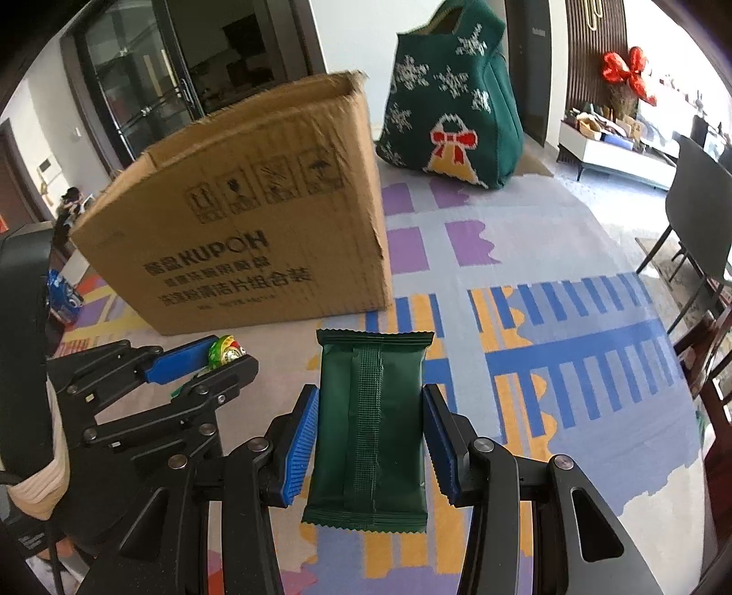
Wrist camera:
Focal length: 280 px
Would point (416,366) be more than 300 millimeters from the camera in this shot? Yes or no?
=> no
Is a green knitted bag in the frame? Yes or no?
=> yes
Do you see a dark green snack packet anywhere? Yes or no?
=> yes
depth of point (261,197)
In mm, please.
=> 121 millimeters
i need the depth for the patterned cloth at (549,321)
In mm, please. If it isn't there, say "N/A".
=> 182 millimeters
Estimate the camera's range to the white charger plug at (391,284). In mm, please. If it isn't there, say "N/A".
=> N/A
